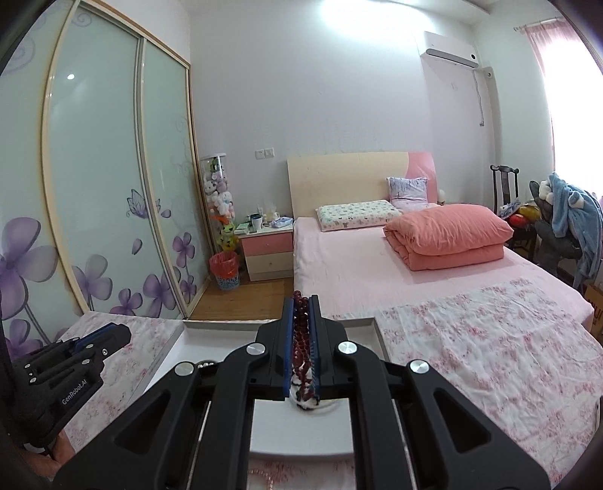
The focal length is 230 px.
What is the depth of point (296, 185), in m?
2.098
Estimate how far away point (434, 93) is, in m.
1.824
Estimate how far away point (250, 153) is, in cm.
206.5
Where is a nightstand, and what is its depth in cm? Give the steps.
Position in the image: (267, 249)
Edges: (264, 227), (270, 279)
Size in pixels = √((270 − 264)² + (279 − 227)²) = 52 px
Actual size ≈ 47.2 cm
Distance from the camera = focal length × actual size / size in pixels = 230 × 47.2 / 52 = 208.8 cm
